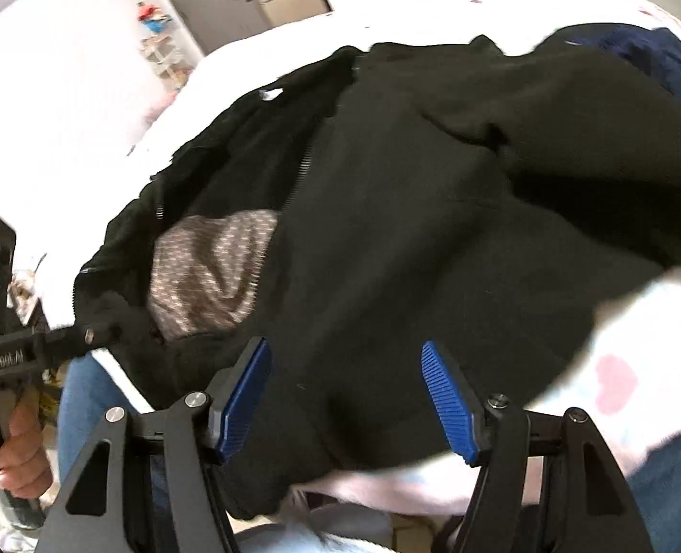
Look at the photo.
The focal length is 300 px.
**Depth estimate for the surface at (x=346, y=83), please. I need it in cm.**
Looks like 45.4 centimetres.

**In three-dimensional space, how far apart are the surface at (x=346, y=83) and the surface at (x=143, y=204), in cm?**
Roughly 39.6 centimetres.

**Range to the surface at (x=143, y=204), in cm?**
Depth: 34.2 centimetres.

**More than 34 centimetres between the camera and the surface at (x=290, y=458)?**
no

